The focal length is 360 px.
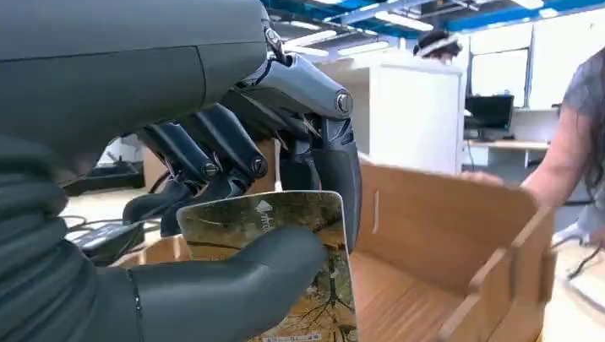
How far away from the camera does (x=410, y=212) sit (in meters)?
0.244

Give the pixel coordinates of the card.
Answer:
[322,319]

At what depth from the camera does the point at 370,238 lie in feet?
0.903

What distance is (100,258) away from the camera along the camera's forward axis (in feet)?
1.435

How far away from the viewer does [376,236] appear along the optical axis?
10.61 inches

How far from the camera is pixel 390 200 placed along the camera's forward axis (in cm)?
25.8

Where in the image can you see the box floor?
(397, 310)

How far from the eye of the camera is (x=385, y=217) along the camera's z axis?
0.261 m

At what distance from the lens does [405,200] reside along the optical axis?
247 millimetres

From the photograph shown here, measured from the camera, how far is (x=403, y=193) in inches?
9.75
